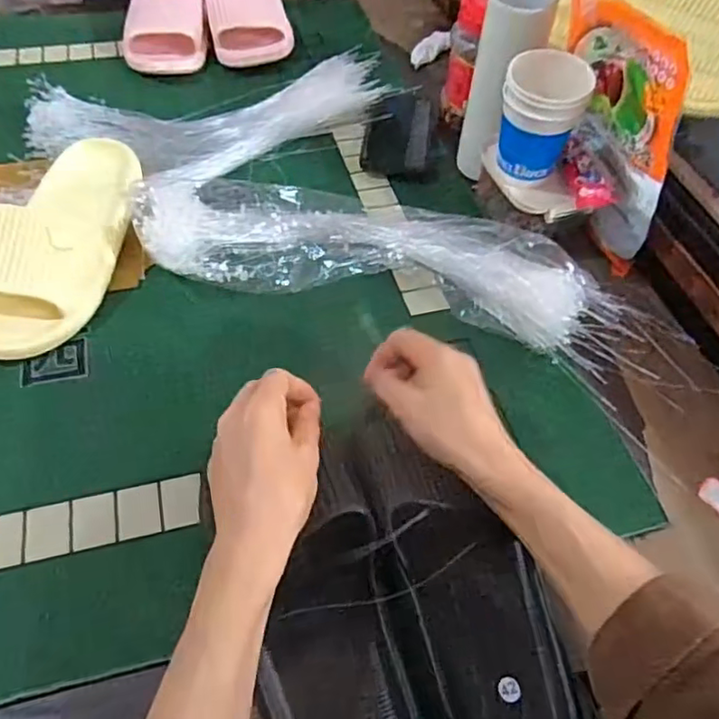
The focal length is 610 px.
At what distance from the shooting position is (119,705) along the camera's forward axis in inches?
14.75

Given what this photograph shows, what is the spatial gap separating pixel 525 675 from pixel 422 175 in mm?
564

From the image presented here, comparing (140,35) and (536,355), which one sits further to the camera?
(140,35)

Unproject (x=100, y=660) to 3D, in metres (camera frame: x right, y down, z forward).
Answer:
(-0.164, 0.191, 0.384)

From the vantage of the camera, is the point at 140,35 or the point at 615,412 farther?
the point at 140,35

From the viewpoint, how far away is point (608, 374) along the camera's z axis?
0.52 meters

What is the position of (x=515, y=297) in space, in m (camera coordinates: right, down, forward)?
(0.136, -0.054, 0.533)

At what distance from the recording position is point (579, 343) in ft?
1.72

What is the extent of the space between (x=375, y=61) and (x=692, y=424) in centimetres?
58.2

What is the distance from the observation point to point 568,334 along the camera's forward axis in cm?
51.8

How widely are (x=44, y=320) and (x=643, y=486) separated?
50.5 centimetres

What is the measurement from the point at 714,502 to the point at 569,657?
0.19 m

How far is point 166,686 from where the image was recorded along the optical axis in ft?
0.97

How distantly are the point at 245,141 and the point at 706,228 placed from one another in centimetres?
47.6

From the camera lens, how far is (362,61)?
2.594 ft

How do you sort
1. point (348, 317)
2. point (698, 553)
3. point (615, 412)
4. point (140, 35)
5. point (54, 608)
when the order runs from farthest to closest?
point (140, 35) > point (348, 317) > point (615, 412) > point (698, 553) > point (54, 608)

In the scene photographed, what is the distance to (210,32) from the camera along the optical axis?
812 millimetres

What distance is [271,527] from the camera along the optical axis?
330mm

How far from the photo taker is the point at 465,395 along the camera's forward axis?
0.39 m

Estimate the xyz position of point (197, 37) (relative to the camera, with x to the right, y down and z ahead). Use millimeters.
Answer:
(-213, -424, 806)

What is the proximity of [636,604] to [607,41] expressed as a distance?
17.77 inches

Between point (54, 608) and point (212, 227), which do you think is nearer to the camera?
point (54, 608)

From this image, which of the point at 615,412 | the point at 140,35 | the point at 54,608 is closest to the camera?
the point at 54,608
